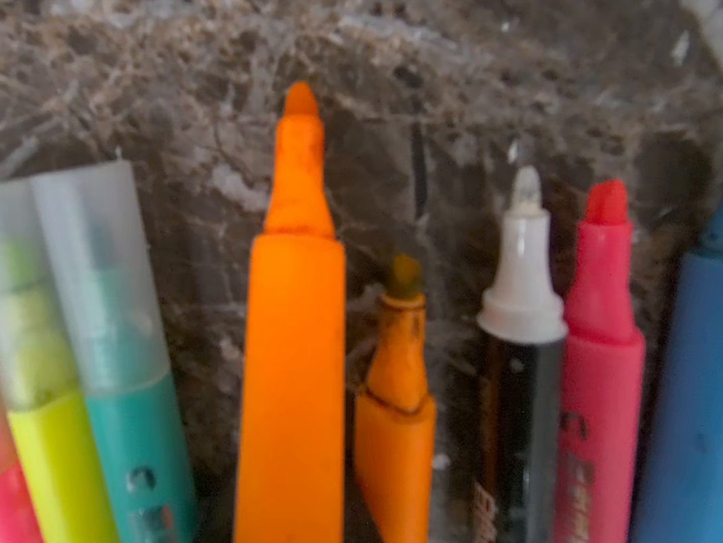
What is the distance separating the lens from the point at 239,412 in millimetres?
93

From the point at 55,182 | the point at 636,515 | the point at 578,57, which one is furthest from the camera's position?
the point at 636,515

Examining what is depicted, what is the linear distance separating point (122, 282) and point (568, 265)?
0.277ft

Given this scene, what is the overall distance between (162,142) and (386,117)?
0.134ft

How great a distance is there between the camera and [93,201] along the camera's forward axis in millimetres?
65

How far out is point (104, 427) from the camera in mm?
73

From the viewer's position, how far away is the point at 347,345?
0.09 meters

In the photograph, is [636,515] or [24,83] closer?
[24,83]

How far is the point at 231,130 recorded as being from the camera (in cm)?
7.7

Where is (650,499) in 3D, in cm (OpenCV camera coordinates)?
(5.8, 4.3, 10.9)

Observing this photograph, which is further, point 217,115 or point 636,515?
point 636,515

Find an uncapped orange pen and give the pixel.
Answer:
[291,357]

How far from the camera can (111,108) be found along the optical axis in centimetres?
7.1

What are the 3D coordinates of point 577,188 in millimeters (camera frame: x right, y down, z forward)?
(40, -15, 94)

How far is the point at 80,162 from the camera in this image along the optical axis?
73 millimetres

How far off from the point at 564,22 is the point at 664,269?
0.05 metres

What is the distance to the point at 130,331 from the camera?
7.1 cm

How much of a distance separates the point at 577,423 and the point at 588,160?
0.05m
